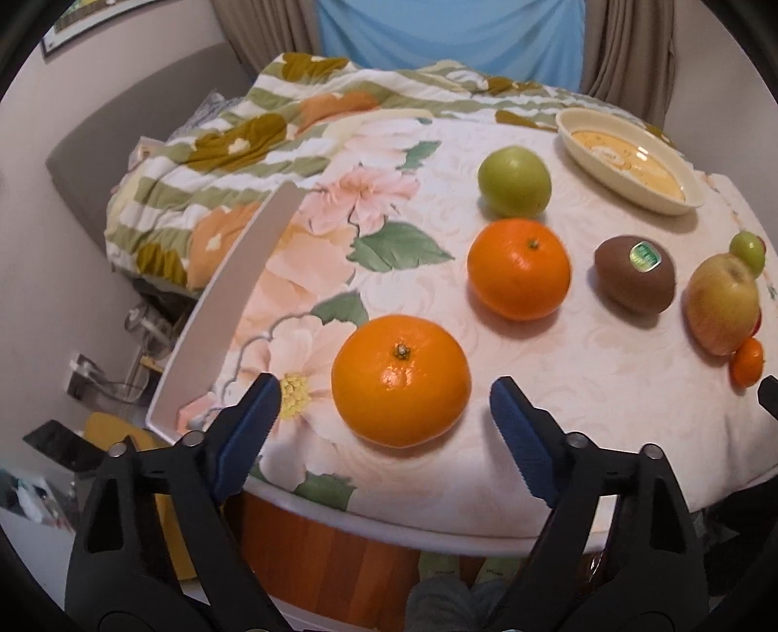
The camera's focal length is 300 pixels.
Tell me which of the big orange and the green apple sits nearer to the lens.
the big orange

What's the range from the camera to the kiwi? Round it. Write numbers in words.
five inches

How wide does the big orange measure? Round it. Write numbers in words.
two inches

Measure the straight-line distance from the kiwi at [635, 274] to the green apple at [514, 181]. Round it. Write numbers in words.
four inches

